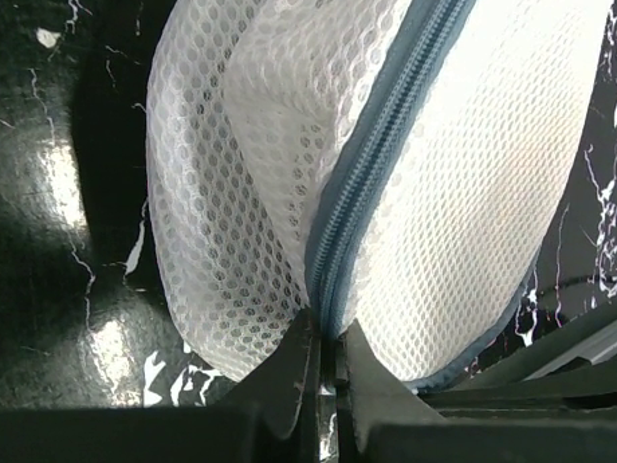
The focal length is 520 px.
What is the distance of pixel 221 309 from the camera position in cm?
15.7

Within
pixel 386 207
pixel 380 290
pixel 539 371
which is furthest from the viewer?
pixel 539 371

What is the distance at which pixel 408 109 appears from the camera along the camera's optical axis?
0.377 ft

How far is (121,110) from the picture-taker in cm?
18.3

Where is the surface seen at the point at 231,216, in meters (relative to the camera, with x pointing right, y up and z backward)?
(-0.022, 0.004, -0.151)

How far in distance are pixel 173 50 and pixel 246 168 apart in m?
0.04

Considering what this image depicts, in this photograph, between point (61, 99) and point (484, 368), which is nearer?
point (61, 99)

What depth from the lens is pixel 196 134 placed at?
148 millimetres

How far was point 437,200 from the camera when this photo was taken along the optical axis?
7.05 inches

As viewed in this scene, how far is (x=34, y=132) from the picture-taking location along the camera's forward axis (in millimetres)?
169

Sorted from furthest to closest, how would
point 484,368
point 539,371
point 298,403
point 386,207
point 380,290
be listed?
point 539,371
point 484,368
point 380,290
point 386,207
point 298,403

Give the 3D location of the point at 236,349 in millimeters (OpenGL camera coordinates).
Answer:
(-22, -36, -160)

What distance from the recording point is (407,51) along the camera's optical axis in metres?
0.11

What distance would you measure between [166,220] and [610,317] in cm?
40.5

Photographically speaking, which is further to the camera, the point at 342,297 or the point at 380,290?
the point at 380,290

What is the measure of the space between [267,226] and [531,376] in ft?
0.94

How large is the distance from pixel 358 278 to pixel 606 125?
318mm

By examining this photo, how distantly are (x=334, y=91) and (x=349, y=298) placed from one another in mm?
48

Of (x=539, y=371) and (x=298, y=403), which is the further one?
(x=539, y=371)

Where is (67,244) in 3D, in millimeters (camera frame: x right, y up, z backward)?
(-80, -5, -178)

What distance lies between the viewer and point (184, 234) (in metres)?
0.15

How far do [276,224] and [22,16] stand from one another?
10.2 cm

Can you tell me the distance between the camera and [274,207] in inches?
5.56
